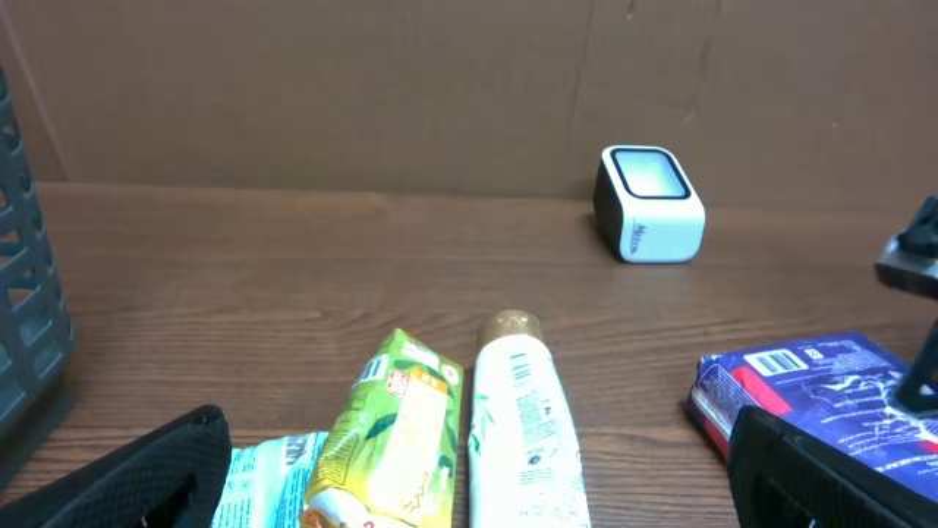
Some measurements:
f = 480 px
Question: Is the white tube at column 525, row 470 left or right of the robot hand?
Answer: Right

Question: How much should the claw move across and up or down to aim at the green packet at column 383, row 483 in cm?
Answer: Left by 4.0 cm; down by 11.7 cm

Question: Determine whether the small white box-shaped scanner is within 21 cm of the end-effector fingertips. Return a boolean.
Answer: False

Question: Before grasping, in my camera's picture, do I need to go up or down to point straight at the white tube?
Answer: Down

